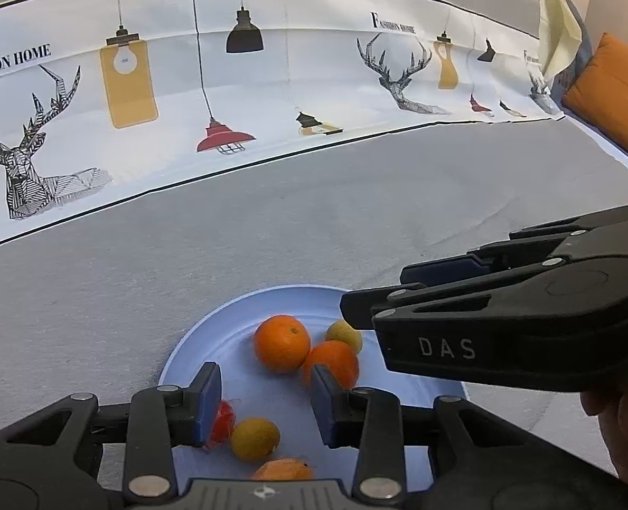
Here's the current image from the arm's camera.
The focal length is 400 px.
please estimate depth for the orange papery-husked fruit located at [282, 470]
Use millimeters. around 177 mm
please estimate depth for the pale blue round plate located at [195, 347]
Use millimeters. around 239 mm
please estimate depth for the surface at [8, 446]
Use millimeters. around 54 mm
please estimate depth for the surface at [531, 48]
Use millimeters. around 914 mm
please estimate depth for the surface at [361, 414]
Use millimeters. around 98 mm
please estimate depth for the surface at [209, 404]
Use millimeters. around 108 mm
